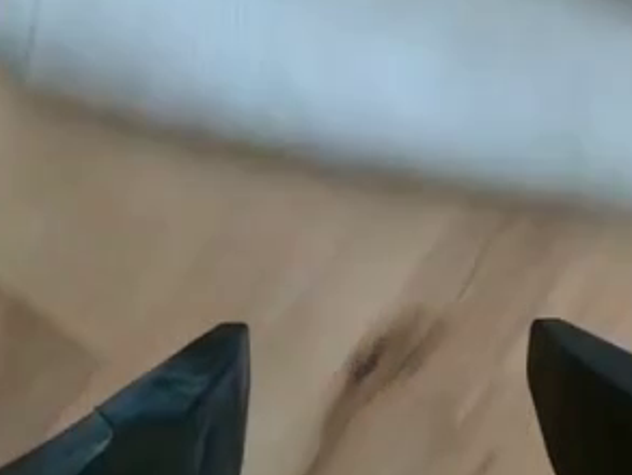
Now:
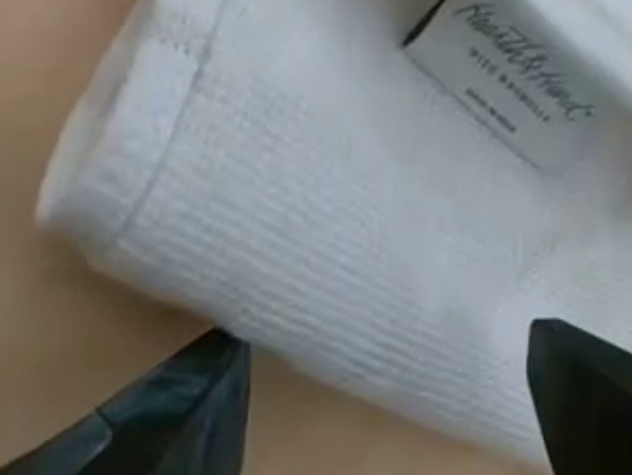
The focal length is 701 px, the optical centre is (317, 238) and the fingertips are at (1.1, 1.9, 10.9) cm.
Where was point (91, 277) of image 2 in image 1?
[33, 92]
